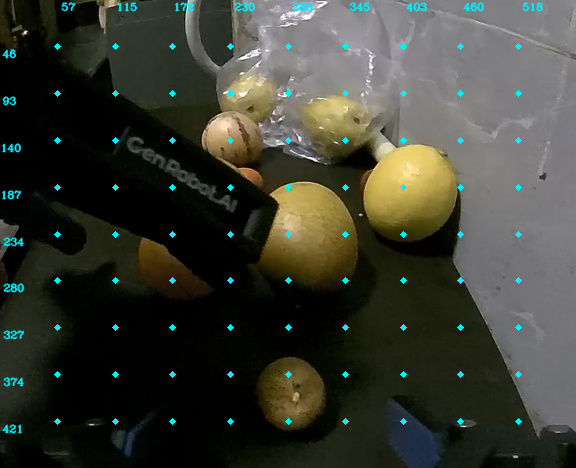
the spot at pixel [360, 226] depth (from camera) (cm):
29
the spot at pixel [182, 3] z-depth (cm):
98
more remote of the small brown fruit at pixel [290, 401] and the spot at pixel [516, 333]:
spot at pixel [516, 333]
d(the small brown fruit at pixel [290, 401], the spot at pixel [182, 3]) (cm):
111
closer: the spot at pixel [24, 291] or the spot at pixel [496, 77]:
spot at pixel [496, 77]
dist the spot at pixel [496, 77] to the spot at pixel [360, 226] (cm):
13
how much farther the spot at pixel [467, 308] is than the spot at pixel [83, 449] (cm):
15
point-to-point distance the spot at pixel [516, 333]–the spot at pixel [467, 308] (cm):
4
